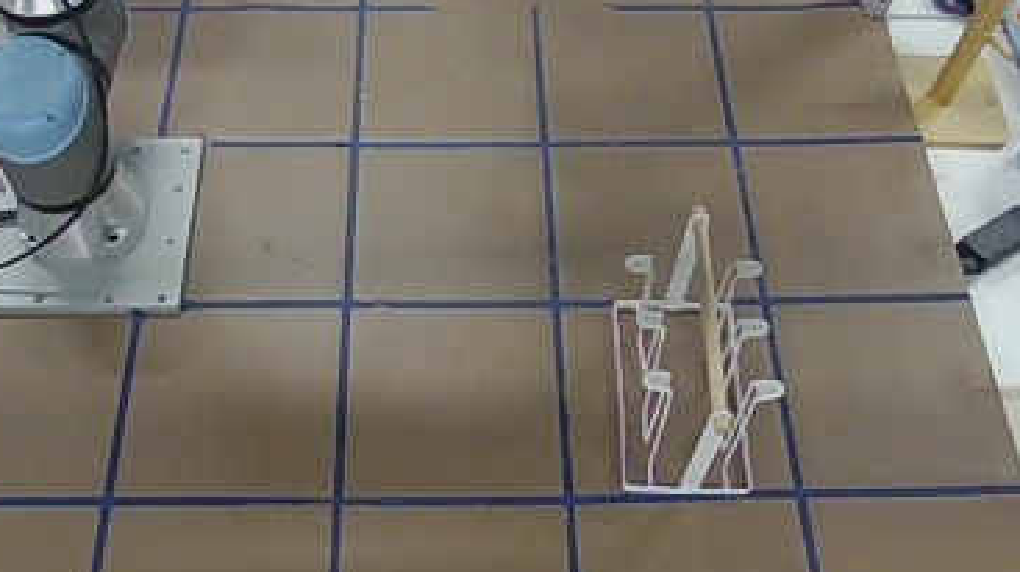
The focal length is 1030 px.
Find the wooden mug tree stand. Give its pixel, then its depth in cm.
(957, 95), 140.7 cm
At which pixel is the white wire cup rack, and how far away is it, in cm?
(687, 398), 111.5 cm
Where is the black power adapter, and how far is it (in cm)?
(1018, 226), 130.3 cm
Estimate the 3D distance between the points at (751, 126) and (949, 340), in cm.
36.2
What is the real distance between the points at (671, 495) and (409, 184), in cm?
49.8
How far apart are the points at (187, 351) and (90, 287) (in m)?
0.144
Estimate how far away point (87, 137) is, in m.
1.067
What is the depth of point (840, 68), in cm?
135.6
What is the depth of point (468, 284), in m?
1.197
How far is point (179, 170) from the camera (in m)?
1.259
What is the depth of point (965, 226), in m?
1.321
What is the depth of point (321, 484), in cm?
107.1
